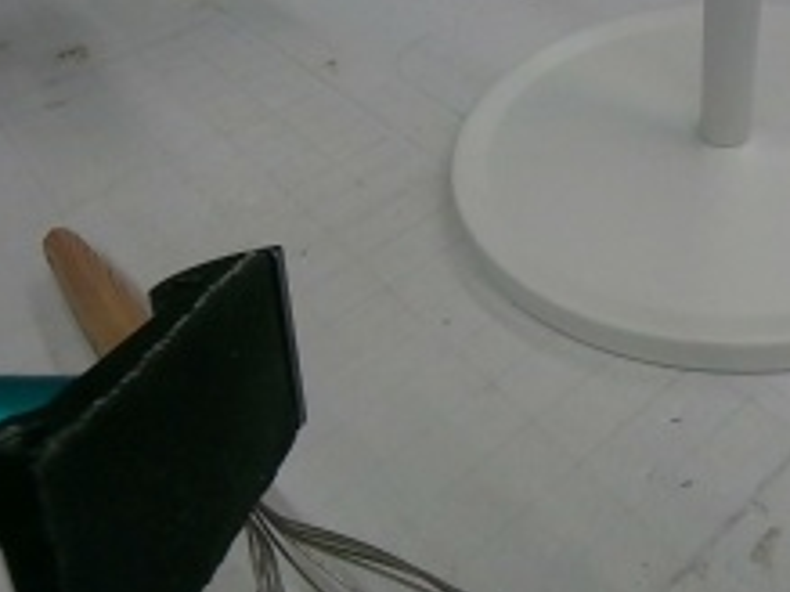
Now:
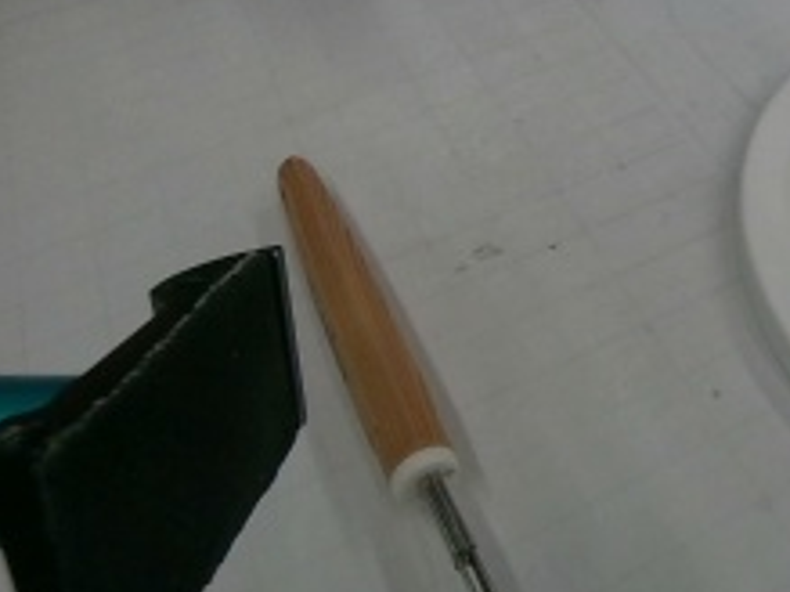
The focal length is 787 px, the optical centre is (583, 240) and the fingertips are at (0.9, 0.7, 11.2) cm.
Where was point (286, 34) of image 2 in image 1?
[54, 151]
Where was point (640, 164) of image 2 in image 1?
[375, 178]
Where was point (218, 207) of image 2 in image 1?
out of view
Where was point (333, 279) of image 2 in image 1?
[103, 319]
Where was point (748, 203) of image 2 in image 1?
[457, 181]
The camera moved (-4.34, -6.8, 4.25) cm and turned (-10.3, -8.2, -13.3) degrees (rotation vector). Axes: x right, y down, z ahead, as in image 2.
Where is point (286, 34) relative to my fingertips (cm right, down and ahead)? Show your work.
Match in image 1: (54, 151)
Lens distortion: small
Corrected for the turn = (54, 151) rotated by (10.3, 8.2, 13.3) degrees = (231, -88)
Parallax in y = -88 - 34 = -122 px
Pixels from centre = -88 - 240 = -328 px
Depth = (focal length * move down - pixels from centre * move ahead) / parallax = (787 * (-6.8) - (-328) * 4.25) / (-122) = (-5351.6 - (-1394)) / (-122) = -3957.6 / (-122) = 32.4 cm
Right of the camera = (x - centre x) * depth / focal length = (286 - 583) * 32.4 / 787 = -12.2 cm
Down from the camera = (y - centre y) * depth / focal length = (34 - 240) * 32.4 / 787 = -8.5 cm
Offset = (right, down, depth) - fingertips = (-12.2, -8.5, 32.4) - (0.9, 0.7, 11.2) = (-13.1, -9.2, 21.2) cm
Between the fingers? no
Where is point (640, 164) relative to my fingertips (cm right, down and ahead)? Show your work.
Match in image 1: (375, 178)
Lens distortion: small
Corrected for the turn = (375, 178) rotated by (10.3, 8.2, 13.3) degrees = (522, 2)
Parallax in y = 2 - 164 = -162 px
Pixels from centre = 2 - 240 = -238 px
Depth = (focal length * move down - pixels from centre * move ahead) / parallax = (787 * (-6.8) - (-238) * 4.25) / (-162) = (-5351.6 - (-1011.5)) / (-162) = -4340.1 / (-162) = 26.8 cm
Right of the camera = (x - centre x) * depth / focal length = (640 - 583) * 26.8 / 787 = 1.9 cm
Down from the camera = (y - centre y) * depth / focal length = (164 - 240) * 26.8 / 787 = -2.6 cm
Offset = (right, down, depth) - fingertips = (1.9, -2.6, 26.8) - (0.9, 0.7, 11.2) = (1.0, -3.3, 15.6) cm
Between the fingers? no
